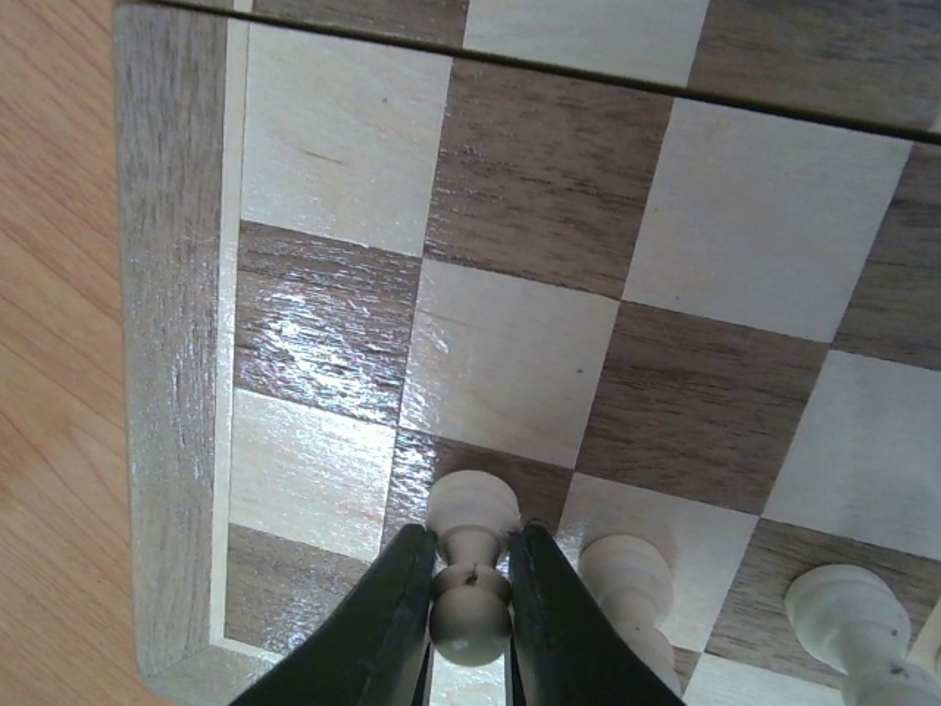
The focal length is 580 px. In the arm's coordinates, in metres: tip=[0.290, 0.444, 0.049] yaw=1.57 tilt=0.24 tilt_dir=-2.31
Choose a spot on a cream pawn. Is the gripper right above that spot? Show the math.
Cream pawn: at (472, 618)
Going straight down, the gripper lands at: (477, 556)
Error right in the image: about 0.003 m
Error up in the image: about 0.005 m, ignoring height (the point only appears below the landing spot because of the viewpoint)
Image right, in the arm's axes = (cos(yaw), sin(yaw)) = (cos(1.57), sin(1.57)) = (0.001, 1.000)
Image up, in the arm's axes = (-sin(yaw), cos(yaw)) = (-1.000, 0.001)
Move = error right * image right + error up * image up = 0.003 * (0.001, 1.000) + 0.005 * (-1.000, 0.001) = (-0.005, 0.003) m
Target = tip + move = (0.290, 0.444) + (-0.005, 0.003) = (0.285, 0.447) m
Distance to move = sqrt((-0.005)^2 + 0.003^2) = 0.006 m
Lined up (within 0.02 m)? 0.006 < 0.02, so yes
